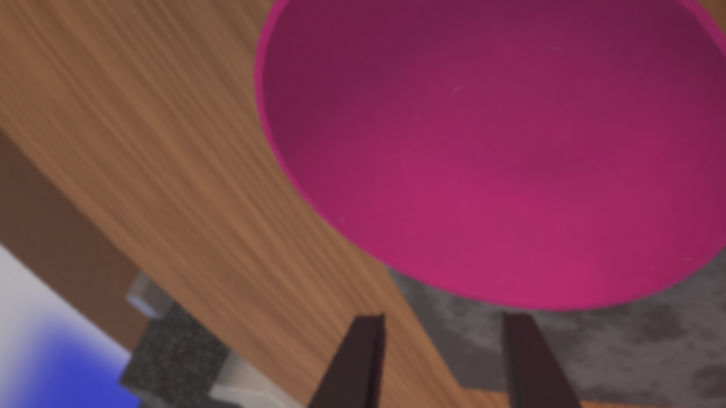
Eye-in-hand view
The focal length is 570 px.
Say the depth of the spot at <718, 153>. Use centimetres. I'd say 14.4 centimetres.
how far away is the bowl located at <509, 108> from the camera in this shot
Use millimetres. Looks like 189 millimetres.
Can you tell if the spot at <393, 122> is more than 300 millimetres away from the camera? no
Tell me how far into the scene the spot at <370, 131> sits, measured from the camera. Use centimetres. It's roughly 21.3 centimetres from the lens.
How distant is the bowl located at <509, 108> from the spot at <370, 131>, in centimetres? It comes to 5.3 centimetres.
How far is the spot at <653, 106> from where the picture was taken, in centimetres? About 16.1 centimetres.
